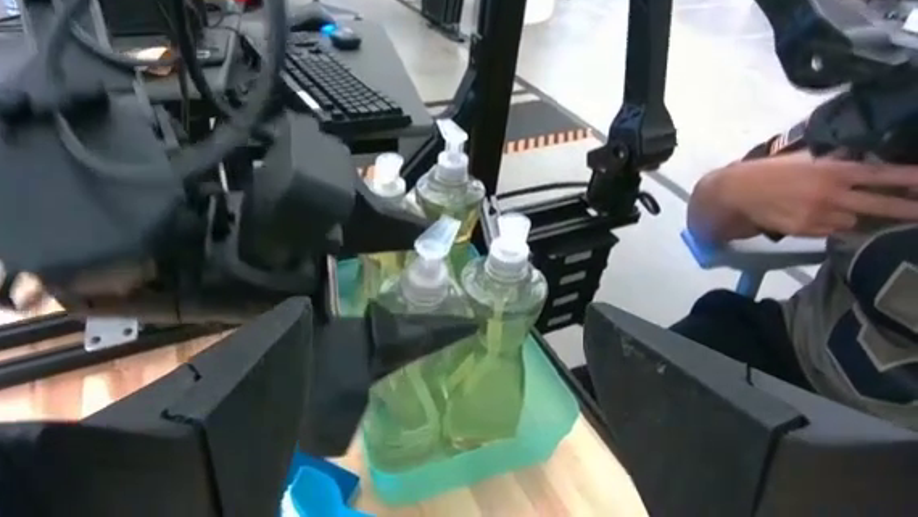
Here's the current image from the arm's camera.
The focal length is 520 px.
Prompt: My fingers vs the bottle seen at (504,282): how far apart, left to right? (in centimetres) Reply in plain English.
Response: Compared with the fingertips, the bottle seen at (504,282) sits off to the side by 5.6 cm to the right.

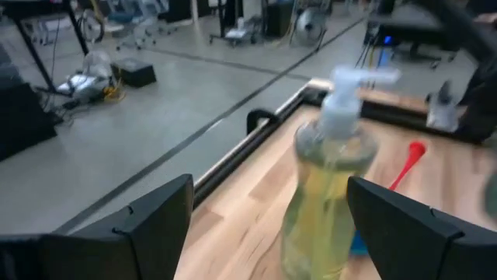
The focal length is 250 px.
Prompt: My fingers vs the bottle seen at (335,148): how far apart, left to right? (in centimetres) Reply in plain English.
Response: Compared with the fingertips, the bottle seen at (335,148) sits off to the side by 5.1 cm to the right.

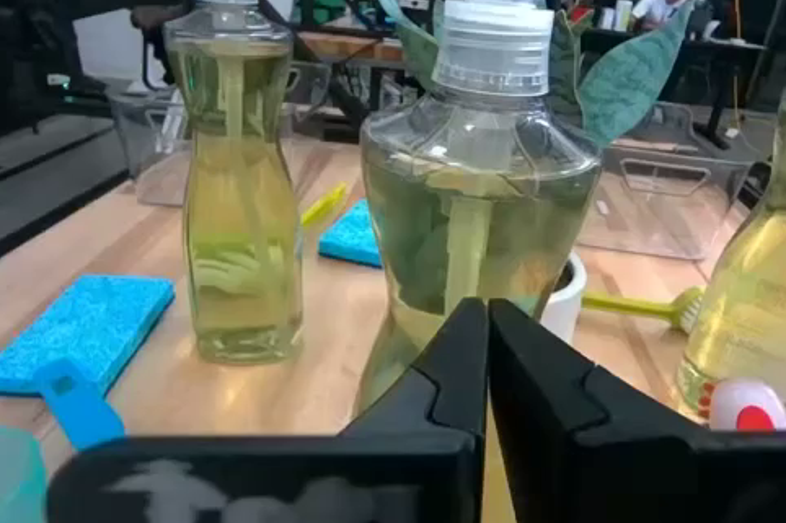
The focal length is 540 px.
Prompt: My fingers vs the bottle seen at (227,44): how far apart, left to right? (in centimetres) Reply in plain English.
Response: Compared with the fingertips, the bottle seen at (227,44) sits off to the side by 11.8 cm to the left.

